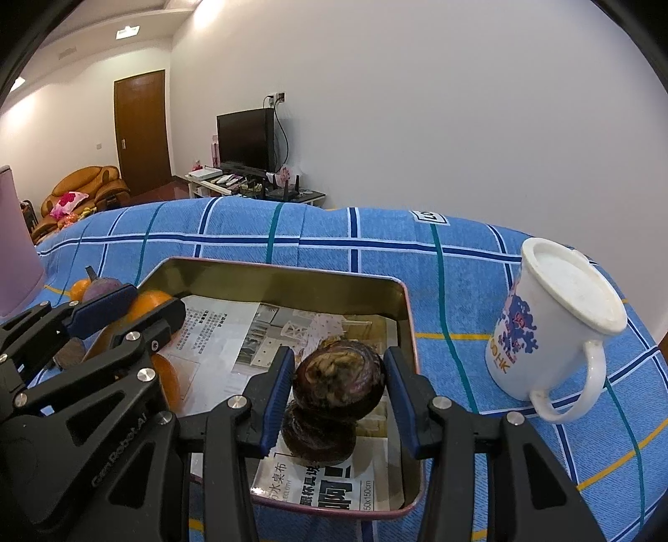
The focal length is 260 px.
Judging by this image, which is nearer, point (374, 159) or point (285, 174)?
point (374, 159)

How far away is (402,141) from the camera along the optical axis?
39.67 inches

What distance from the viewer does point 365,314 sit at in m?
0.21

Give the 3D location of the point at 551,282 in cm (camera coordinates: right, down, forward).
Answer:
(11.9, -0.3, 10.5)

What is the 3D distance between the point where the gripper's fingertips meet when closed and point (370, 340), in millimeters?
64

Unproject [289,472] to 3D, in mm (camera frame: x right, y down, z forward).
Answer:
(-26, 99, 110)

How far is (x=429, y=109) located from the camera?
2.766ft

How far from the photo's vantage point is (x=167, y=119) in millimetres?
2705

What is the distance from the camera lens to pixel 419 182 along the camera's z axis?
1.05m

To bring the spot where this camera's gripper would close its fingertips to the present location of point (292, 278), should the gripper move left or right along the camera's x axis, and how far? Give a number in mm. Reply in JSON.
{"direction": "left", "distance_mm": 35}

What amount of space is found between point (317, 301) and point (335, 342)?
93 mm

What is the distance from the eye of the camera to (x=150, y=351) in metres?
0.09

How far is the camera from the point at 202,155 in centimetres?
237.0

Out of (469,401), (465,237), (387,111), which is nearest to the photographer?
(469,401)

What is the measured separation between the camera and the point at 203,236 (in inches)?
9.04

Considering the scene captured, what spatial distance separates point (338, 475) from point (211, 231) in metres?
0.23

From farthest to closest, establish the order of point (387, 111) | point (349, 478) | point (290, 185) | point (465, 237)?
point (290, 185) > point (387, 111) > point (465, 237) > point (349, 478)

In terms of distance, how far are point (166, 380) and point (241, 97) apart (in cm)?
223.0

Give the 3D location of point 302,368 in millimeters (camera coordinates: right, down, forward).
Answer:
(-15, 35, 108)

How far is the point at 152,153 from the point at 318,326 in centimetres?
447.5

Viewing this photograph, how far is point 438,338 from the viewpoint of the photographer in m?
0.20

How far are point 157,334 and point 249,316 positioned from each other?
0.347ft

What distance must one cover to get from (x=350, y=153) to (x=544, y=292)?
4.333 feet

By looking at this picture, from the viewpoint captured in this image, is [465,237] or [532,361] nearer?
[532,361]

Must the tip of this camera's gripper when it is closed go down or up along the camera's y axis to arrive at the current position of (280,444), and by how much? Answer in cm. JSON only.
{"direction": "down", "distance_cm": 5.3}

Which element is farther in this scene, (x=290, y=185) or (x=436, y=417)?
(x=290, y=185)

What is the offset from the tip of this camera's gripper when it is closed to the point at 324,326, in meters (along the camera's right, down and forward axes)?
(-0.011, -0.006, 0.072)
